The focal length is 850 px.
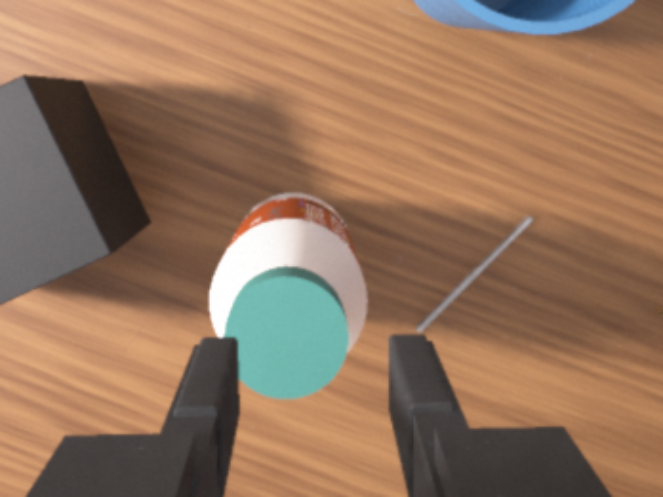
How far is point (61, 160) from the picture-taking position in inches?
9.80

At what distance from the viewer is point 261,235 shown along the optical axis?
0.235 m

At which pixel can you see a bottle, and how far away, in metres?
(290, 296), 0.204 metres

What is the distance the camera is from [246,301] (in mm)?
204

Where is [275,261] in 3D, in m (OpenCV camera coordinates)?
(-0.015, 0.003, 0.222)

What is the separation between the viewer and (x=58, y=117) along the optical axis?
260 millimetres

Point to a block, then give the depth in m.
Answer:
[0,195], 0.250 m

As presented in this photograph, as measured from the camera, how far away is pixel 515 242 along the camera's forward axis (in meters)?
0.326

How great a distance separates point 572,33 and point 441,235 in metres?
0.089

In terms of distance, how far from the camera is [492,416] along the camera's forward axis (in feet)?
1.106

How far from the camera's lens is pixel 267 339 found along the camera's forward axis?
0.206 metres

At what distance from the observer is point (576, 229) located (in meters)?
0.326

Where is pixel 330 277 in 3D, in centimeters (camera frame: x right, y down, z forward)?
(0.0, 0.7, 22.3)
